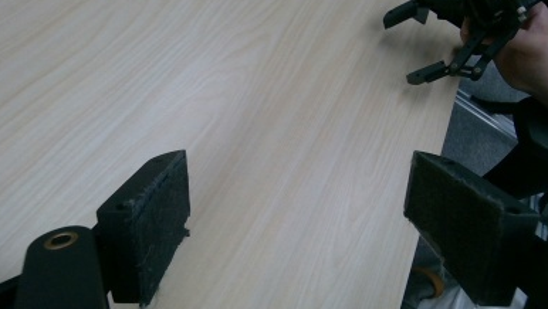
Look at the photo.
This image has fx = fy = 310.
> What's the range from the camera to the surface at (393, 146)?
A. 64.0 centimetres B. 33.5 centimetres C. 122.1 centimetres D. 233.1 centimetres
B
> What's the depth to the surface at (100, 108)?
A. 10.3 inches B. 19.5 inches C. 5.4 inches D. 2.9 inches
A
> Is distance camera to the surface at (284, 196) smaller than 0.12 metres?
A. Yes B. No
B
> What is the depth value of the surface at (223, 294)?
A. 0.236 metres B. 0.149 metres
A
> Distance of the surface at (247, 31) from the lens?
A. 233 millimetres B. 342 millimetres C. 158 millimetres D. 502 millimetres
B
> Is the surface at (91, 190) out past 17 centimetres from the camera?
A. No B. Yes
B
